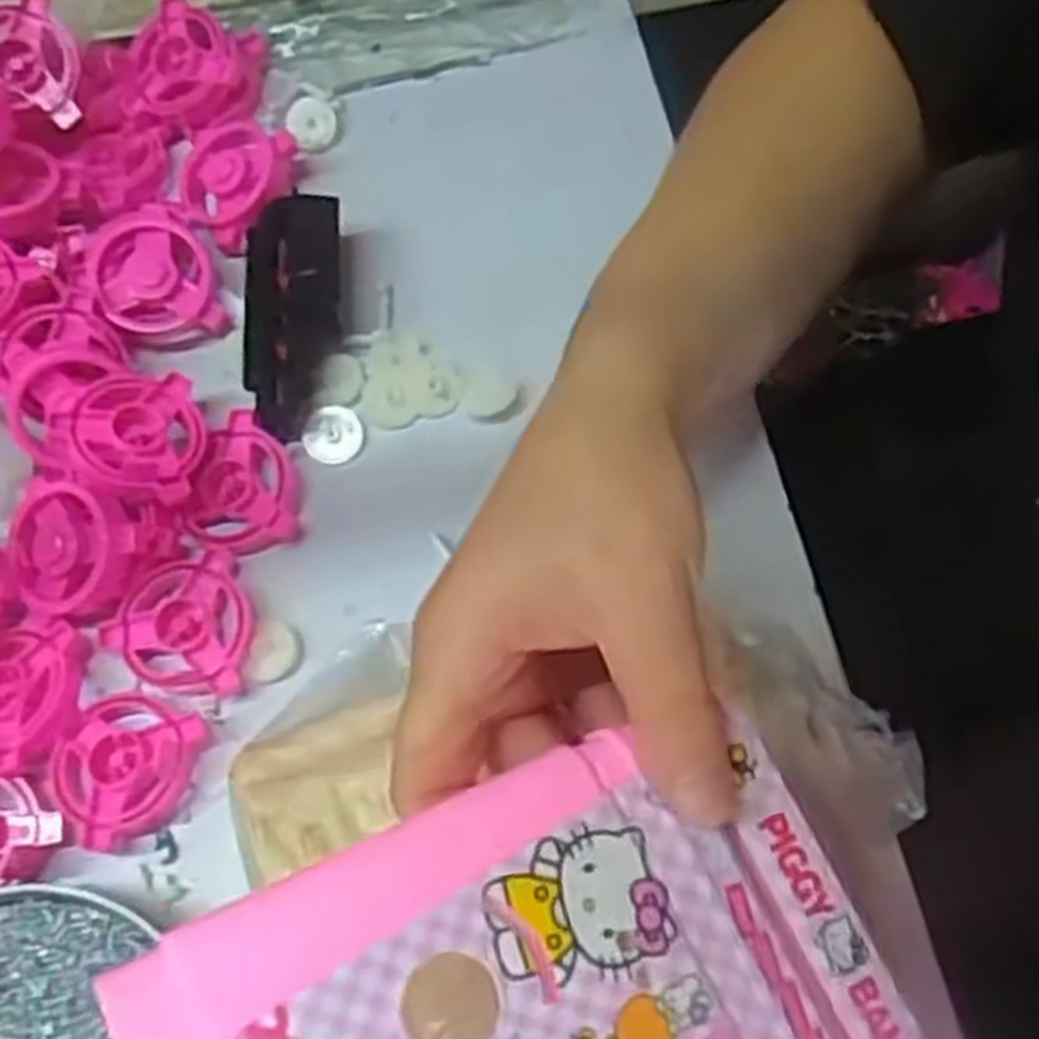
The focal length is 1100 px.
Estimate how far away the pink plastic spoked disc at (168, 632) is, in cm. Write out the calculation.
Edge pixels: (101, 627), (256, 627)
Physical span ≈ 5.7 cm
Span in the image = 256 - 101 = 155 px
Depth = focal length × physical span / span in the image = 1100 × 5.7 / 155 = 40.5 cm
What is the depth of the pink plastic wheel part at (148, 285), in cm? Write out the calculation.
Edge pixels: (133, 211), (174, 347)
Physical span ≈ 5.8 cm
Span in the image = √((174 - 133)² + (347 - 211)²) = 142 px
Depth = focal length × physical span / span in the image = 1100 × 5.8 / 142 = 44.9 cm
